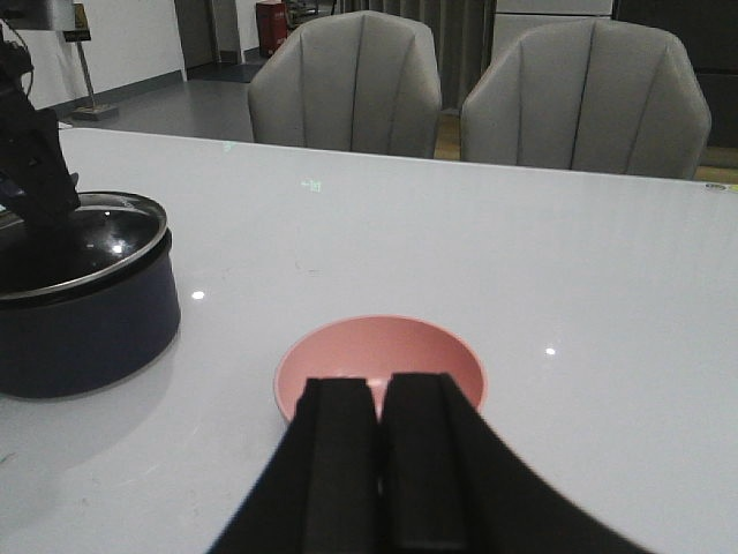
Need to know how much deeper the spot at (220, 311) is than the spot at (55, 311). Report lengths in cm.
14.3cm
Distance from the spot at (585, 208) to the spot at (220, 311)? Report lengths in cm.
48.5cm
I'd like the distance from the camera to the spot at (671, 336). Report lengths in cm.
49.7cm
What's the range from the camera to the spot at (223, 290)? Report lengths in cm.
57.1cm
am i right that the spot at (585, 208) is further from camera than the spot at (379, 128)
no
